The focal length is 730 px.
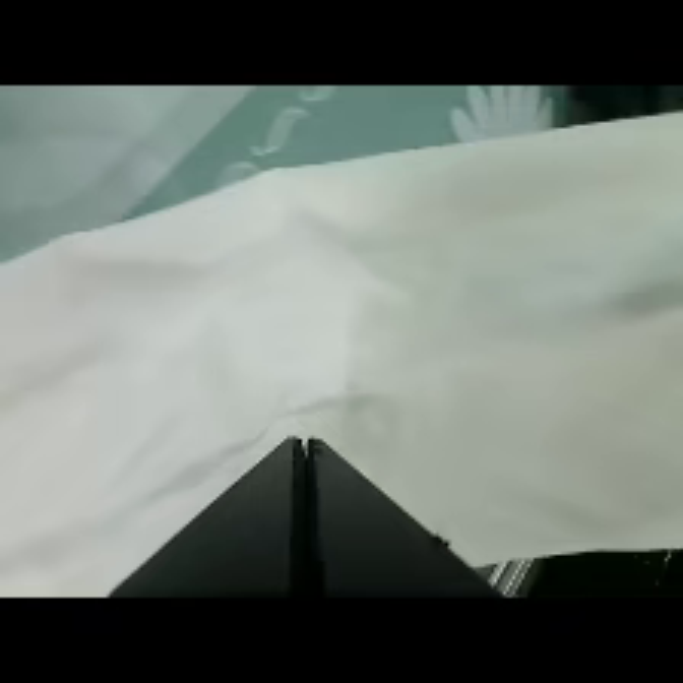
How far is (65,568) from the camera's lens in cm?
26.6

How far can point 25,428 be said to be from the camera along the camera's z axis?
24.9cm

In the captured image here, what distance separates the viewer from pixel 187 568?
11.6cm

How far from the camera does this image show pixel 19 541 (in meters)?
0.25

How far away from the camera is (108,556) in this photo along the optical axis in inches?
10.87

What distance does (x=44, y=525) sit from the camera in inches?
10.09

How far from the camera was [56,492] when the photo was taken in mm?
258
